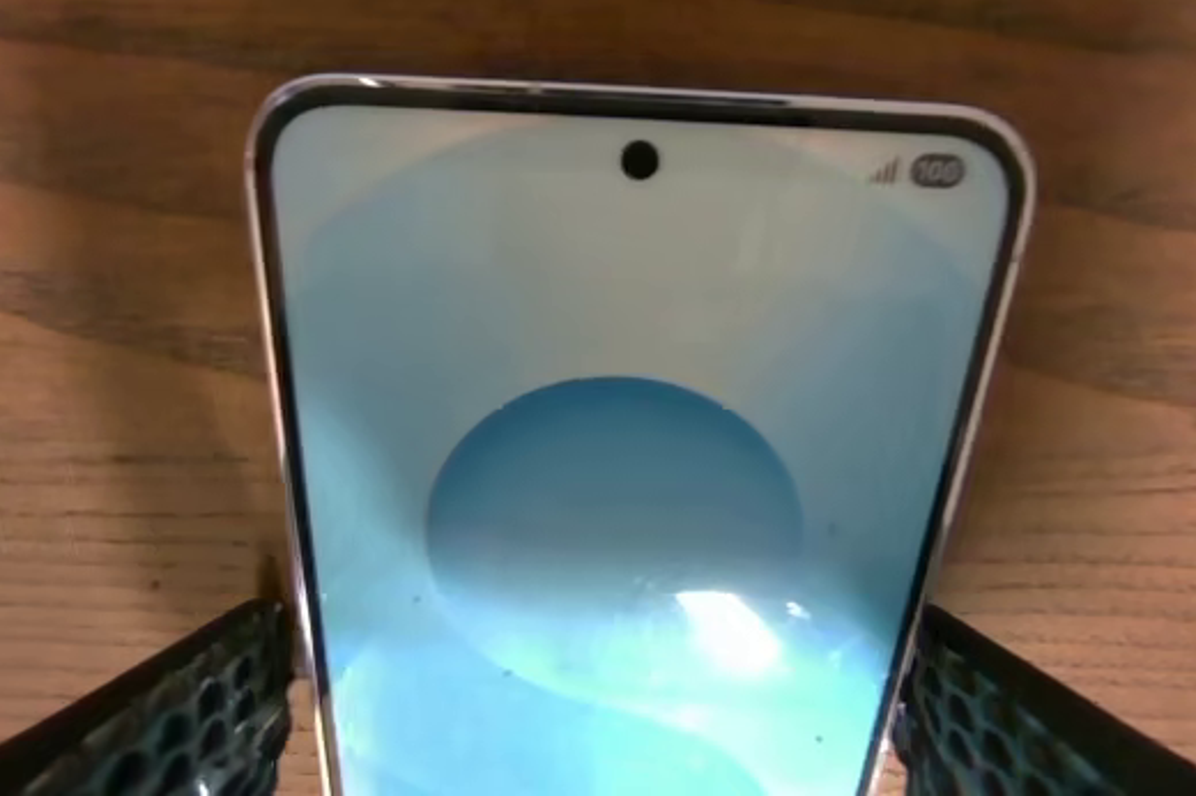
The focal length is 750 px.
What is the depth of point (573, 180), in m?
0.07
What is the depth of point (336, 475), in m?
0.08
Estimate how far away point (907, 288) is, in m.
0.07
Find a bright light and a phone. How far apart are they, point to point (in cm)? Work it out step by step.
Bright light: pixel (734, 638), depth ≈ 8.4 cm
Phone: pixel (638, 297), depth ≈ 6.9 cm
Gap in the image plane ≈ 3.9 cm
Depth gap = 8.4 - 6.9 = 1.5 cm
Distance = √(gap in the image plane² + depth gap²) = √(3.9² + 1.5²) = 4.2 cm
